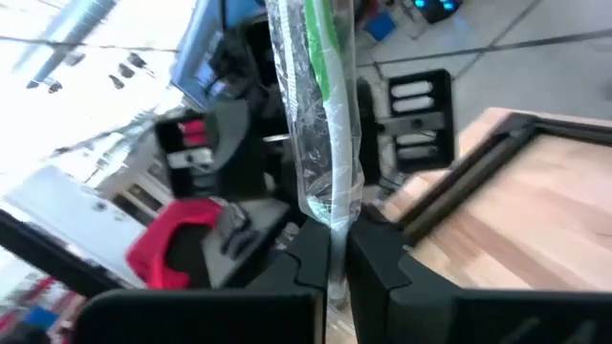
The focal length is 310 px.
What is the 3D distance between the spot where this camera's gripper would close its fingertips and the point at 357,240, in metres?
0.027

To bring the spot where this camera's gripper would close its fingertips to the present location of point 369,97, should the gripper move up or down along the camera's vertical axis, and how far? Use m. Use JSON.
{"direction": "up", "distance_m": 0.058}

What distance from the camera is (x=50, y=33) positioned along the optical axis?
306.4 cm

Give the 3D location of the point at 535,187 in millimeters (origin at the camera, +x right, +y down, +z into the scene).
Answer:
(356, 23, 479)

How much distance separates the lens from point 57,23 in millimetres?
3074

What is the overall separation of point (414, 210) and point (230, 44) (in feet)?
1.629

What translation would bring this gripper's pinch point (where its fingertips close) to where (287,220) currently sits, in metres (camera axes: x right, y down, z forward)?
(-0.072, 0.134, 0.903)

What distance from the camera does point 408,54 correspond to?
14.849 ft

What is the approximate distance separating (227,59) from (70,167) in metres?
4.288

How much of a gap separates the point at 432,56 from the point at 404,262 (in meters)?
4.293

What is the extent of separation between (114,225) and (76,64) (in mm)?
1874

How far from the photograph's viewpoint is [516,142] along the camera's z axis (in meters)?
0.553

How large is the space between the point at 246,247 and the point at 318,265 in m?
0.962

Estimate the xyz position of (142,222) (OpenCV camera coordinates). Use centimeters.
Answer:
(-216.2, 64.4, 406.6)

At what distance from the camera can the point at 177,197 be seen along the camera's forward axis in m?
0.209

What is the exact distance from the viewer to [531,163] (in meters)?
0.515

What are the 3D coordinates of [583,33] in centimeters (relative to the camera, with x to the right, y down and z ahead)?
(188.9, -94.9, 210.0)

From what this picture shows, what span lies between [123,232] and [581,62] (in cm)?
466.5

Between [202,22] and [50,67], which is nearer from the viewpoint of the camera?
[202,22]

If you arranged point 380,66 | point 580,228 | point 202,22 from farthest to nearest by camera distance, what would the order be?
point 380,66, point 202,22, point 580,228

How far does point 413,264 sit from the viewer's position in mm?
69

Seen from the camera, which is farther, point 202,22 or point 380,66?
point 380,66

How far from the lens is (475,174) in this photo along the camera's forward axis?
0.570m

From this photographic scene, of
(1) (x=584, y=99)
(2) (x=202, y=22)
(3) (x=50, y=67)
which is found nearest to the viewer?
(2) (x=202, y=22)

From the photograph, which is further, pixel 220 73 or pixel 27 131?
pixel 27 131

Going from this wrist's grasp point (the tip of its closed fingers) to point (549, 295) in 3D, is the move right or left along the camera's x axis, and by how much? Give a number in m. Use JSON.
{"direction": "right", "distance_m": 0.017}

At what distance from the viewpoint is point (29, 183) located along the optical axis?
3.334 metres
